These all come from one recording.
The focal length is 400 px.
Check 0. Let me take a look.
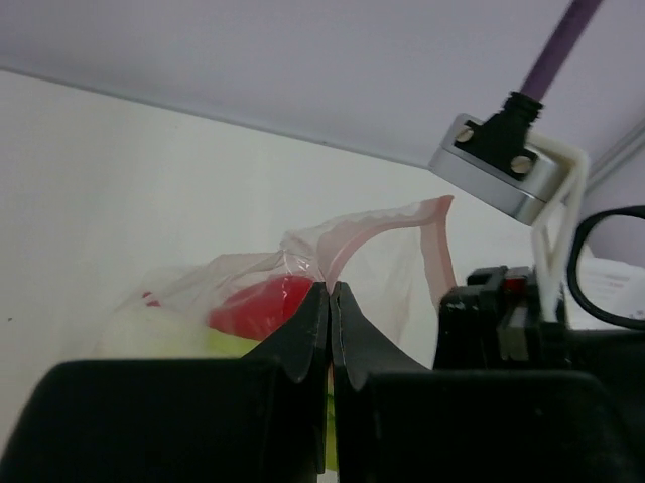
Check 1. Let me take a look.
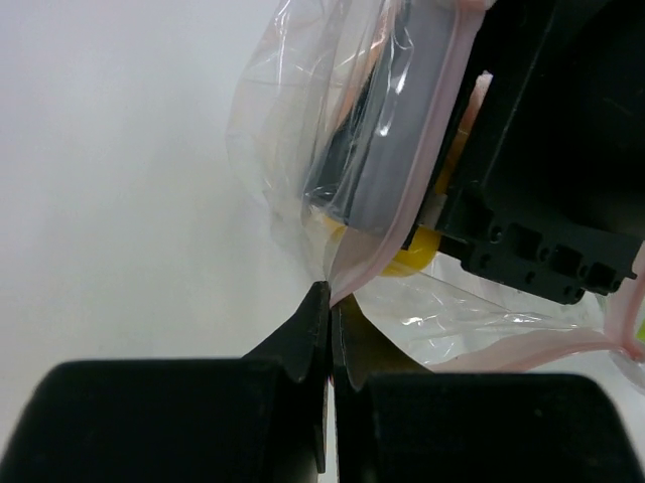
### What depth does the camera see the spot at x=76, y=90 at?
295mm

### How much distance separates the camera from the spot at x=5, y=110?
265mm

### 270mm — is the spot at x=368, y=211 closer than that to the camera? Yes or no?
yes

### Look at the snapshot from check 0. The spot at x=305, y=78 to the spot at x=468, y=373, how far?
616mm

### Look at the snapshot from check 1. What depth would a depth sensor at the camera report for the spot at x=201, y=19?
390mm

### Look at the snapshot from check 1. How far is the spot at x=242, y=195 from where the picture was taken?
320mm

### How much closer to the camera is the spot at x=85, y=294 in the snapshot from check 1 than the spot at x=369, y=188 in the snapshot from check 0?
403mm

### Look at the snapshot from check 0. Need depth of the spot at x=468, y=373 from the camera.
34mm

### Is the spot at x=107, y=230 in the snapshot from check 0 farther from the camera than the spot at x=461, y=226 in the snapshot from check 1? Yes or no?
yes

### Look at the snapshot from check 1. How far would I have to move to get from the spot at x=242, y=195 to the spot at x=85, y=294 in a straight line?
133mm

